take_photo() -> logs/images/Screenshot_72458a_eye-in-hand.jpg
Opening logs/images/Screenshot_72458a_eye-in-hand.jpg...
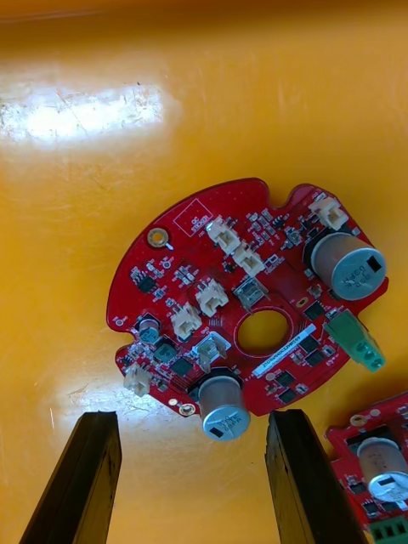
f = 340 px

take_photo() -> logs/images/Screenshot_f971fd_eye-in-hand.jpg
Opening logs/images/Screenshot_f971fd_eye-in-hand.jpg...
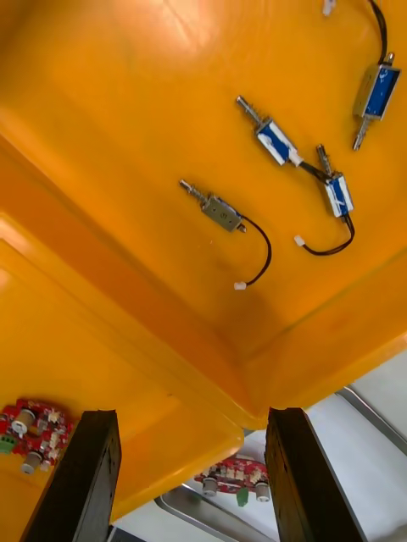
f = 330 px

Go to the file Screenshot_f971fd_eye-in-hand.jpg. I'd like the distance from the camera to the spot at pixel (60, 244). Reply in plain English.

20.7 cm or so.

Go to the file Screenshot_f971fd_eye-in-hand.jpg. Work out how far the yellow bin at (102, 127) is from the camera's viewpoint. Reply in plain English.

It's roughly 22.6 cm from the lens.

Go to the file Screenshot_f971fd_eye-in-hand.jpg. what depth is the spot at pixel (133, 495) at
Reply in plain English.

About 31.0 cm.

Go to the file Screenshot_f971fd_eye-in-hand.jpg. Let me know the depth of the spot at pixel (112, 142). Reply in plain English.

The spot at pixel (112, 142) sits about 23.0 cm away.

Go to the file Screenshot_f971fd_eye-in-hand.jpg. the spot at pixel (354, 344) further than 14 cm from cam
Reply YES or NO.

YES

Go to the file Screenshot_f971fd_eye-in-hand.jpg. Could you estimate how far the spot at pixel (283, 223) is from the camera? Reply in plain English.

I'd say 26.2 cm.

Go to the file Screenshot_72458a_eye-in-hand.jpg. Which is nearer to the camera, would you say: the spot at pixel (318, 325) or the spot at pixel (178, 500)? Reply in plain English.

Going with the spot at pixel (318, 325).

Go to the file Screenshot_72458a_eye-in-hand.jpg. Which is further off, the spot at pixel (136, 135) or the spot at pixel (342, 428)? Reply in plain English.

I'd go with the spot at pixel (342, 428).

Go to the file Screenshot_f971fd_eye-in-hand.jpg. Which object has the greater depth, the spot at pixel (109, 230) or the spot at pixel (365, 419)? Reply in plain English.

I'd go with the spot at pixel (365, 419).

